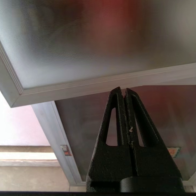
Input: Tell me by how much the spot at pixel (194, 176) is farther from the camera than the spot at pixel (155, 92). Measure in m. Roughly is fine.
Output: 0.38 m.
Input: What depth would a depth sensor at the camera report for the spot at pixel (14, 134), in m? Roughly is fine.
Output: 1.04 m.
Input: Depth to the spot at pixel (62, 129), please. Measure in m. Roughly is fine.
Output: 0.59 m.
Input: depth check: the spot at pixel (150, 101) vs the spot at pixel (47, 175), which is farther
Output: The spot at pixel (47, 175).
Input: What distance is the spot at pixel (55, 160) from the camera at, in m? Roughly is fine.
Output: 1.17 m.
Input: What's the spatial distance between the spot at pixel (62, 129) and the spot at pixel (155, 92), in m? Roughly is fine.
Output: 0.32 m.
